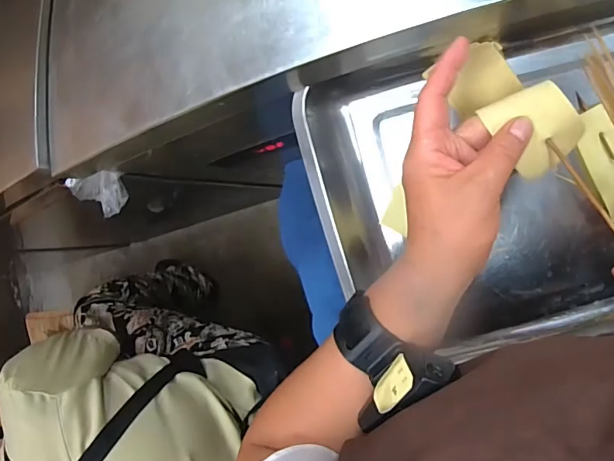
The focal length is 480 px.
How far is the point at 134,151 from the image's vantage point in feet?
1.58

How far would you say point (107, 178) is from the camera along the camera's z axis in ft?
1.71

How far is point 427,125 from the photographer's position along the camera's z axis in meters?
0.28

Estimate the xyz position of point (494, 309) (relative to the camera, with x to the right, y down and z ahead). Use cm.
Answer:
(16.0, 7.2, 39.2)

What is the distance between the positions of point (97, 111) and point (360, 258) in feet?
0.92

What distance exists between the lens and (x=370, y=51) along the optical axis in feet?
1.27

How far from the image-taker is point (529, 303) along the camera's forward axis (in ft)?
1.25

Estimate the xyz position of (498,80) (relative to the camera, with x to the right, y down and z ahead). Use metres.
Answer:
(0.147, -0.118, 0.338)

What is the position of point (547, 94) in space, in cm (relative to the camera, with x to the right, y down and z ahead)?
(14.6, -8.4, 25.9)

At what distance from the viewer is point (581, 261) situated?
35.5cm

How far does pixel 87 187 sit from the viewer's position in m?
0.52

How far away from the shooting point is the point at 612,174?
1.017 ft

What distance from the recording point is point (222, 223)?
1234mm
